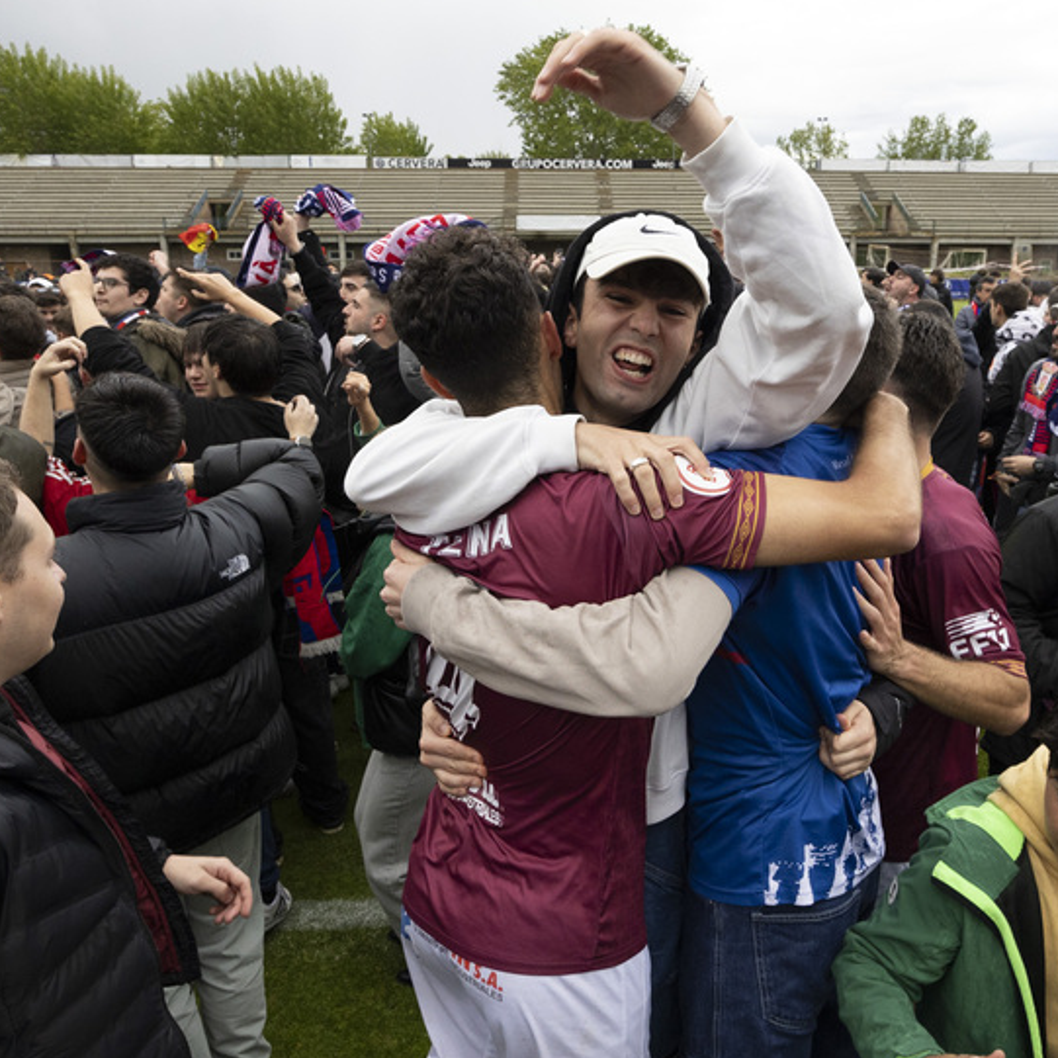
please estimate depth for the maroon football jersey near (556, 763)
[meters] Just the number.
Answer:
1.30
